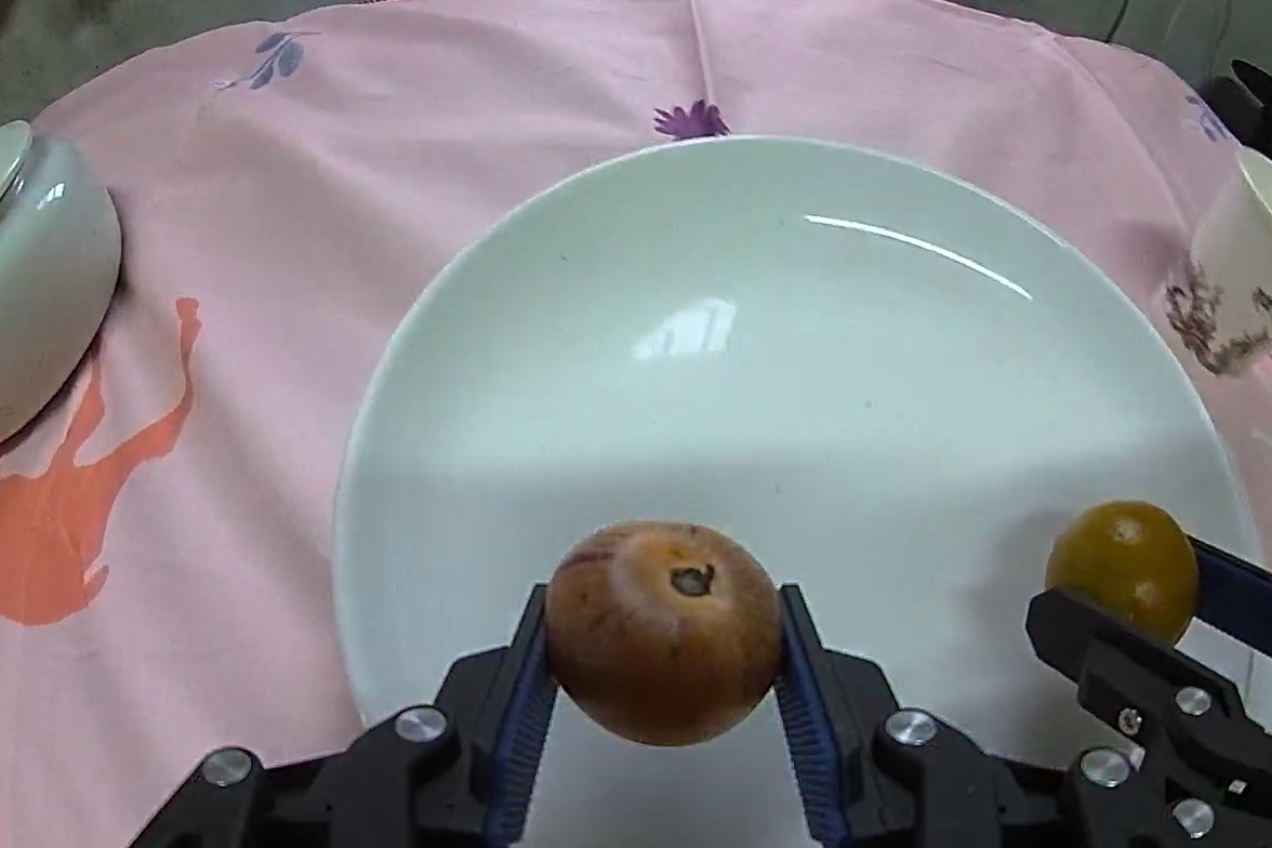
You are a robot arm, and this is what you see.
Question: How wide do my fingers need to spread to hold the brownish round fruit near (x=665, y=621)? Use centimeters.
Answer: 3.8

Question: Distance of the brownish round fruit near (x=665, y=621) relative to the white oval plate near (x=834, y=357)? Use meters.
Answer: 0.125

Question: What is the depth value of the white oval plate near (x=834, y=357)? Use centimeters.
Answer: 19.9

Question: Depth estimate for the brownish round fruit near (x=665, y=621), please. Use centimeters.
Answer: 9.7

